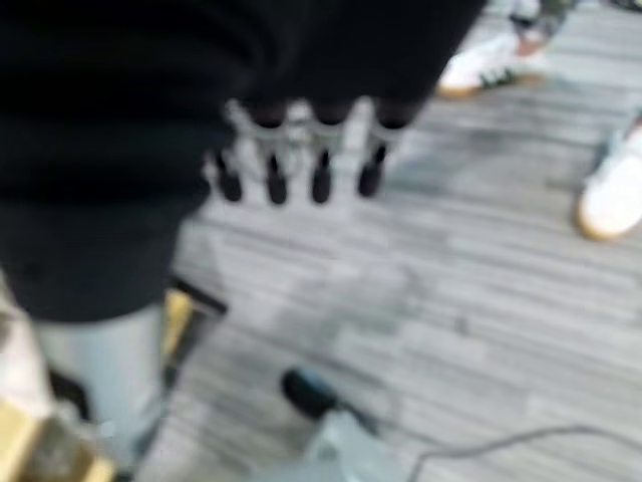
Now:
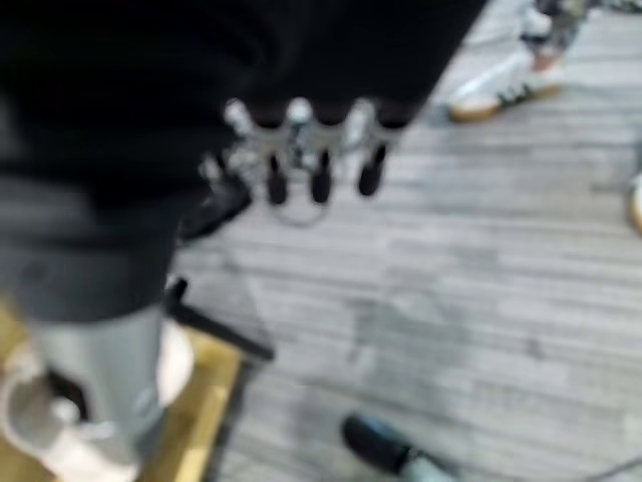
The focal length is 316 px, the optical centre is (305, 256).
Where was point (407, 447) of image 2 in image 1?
[334, 399]
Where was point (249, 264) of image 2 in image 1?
[213, 220]
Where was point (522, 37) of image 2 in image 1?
[510, 17]
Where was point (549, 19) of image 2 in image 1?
[538, 2]
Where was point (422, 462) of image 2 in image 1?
[346, 414]
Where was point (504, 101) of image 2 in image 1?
[485, 83]
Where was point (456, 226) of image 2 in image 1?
[416, 205]
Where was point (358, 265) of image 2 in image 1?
[318, 233]
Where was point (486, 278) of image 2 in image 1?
[432, 258]
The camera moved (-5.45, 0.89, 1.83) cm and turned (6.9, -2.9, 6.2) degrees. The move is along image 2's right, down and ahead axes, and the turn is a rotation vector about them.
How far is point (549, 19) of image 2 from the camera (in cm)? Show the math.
Match in image 1: (538, 2)
Lens distortion: small
Without the rotation = (538, 2) rotated by (-6.9, 2.9, -6.2) degrees = (516, 30)
Disparity in x = 516 - 549 = -33 px
Pixels from centre = 516 - 305 = 211 px
Depth = (focal length · move right - pixels from centre · move ahead) / disparity = (316 · (-5.45) - 211 · 1.83) / (-33) = (-1722.2 - 386.13) / (-33) = -2108.33 / (-33) = 63.9 cm
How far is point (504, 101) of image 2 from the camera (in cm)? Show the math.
Match in image 1: (485, 83)
Lens distortion: small
Without the rotation = (485, 83) rotated by (-6.9, 2.9, -6.2) degrees = (478, 107)
Disparity in x = 478 - 504 = -26 px
Pixels from centre = 478 - 305 = 173 px
Depth = (focal length · move right - pixels from centre · move ahead) / disparity = (316 · (-5.45) - 173 · 1.83) / (-26) = (-1722.2 - 316.59) / (-26) = -2038.79 / (-26) = 78.4 cm
